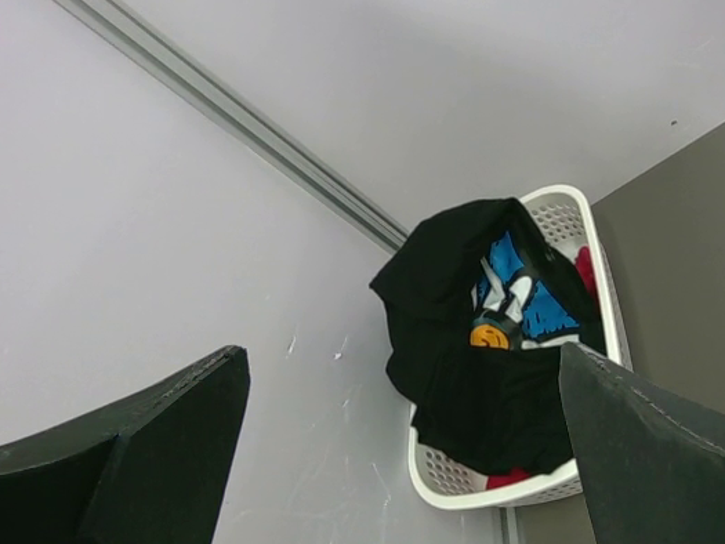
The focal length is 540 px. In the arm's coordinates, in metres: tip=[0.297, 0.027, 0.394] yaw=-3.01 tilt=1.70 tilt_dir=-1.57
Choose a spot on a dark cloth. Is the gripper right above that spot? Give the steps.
Dark cloth: pixel (488, 403)
Where the gripper would land: below the picture
Gap right in the picture: about -0.140 m
Gap up in the picture: about 0.202 m
Picture right, in the arm's axes = (cos(yaw), sin(yaw)) = (cos(-3.01), sin(-3.01)) = (-0.991, -0.131)
Picture up, in the arm's axes = (-sin(yaw), cos(yaw)) = (0.131, -0.991)
Move = gap right * picture right + gap up * picture up = -0.140 * (-0.991, -0.131) + 0.202 * (0.131, -0.991) = (0.165, -0.182) m
New position = tip + move = (0.297, 0.027) + (0.165, -0.182) = (0.462, -0.155) m
Distance to move = sqrt(0.165^2 + (-0.182)^2) = 0.246 m
Lined up (within 0.02 m)? 0.246 >= 0.02, so no
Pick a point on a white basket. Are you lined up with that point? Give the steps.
White basket: pixel (443, 481)
Where the gripper would land: below the picture
Gap right in the picture: about -0.247 m
Gap up in the picture: about 0.196 m
Picture right, in the arm's axes = (cos(yaw), sin(yaw)) = (cos(-3.01), sin(-3.01)) = (-0.991, -0.131)
Picture up, in the arm's axes = (-sin(yaw), cos(yaw)) = (0.131, -0.991)
Move = gap right * picture right + gap up * picture up = -0.247 * (-0.991, -0.131) + 0.196 * (0.131, -0.991) = (0.270, -0.162) m
New position = tip + move = (0.297, 0.027) + (0.270, -0.162) = (0.567, -0.135) m
Distance to move = sqrt(0.270^2 + (-0.162)^2) = 0.315 m
Lined up (within 0.02 m)? 0.315 >= 0.02, so no
